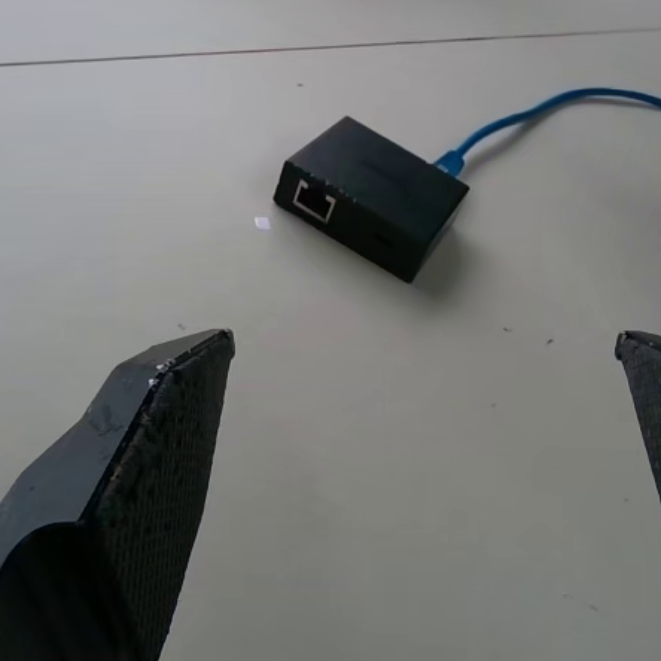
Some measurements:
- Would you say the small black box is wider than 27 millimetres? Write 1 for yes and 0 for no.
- 1
